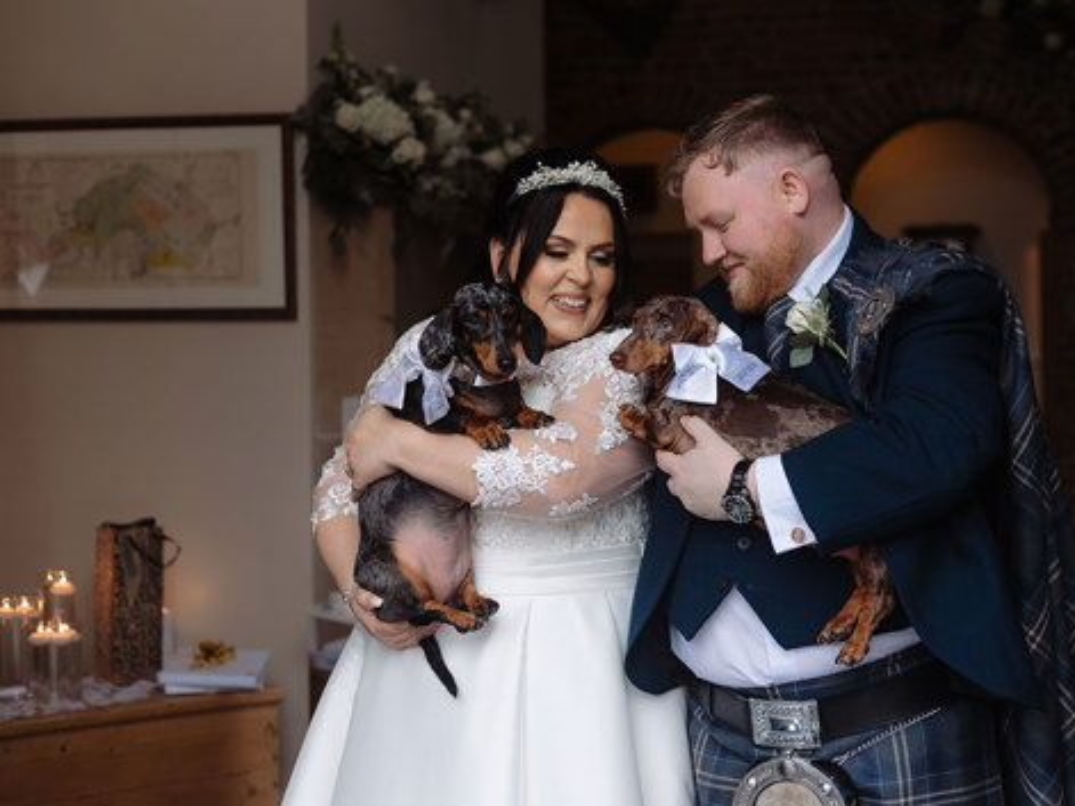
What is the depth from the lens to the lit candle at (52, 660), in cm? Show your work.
Edges: (51, 620), (57, 709)
True size parallel to the image plane ≈ 23.4 cm
Size in the image = sqrt((57 - 51)^2 + (709 - 620)^2) = 89 px
Focal length ≈ 1500 px
Depth = focal length * true size / size in the image = 1500 * 23.4 / 89 = 394.4 cm
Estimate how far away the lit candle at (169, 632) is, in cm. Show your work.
Edges: (167, 605), (166, 658)
True size parallel to the image plane ≈ 14.8 cm
Size in the image = sqrt((167 - 166)^2 + (658 - 605)^2) = 53 px
Depth = focal length * true size / size in the image = 1500 * 14.8 / 53 = 418.9 cm
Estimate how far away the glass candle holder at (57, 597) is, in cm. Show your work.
Edges: (57, 569), (57, 624)
True size parallel to the image plane ≈ 14.6 cm
Size in the image = 624 - 569 = 55 px
Depth = focal length * true size / size in the image = 1500 * 14.6 / 55 = 398.2 cm
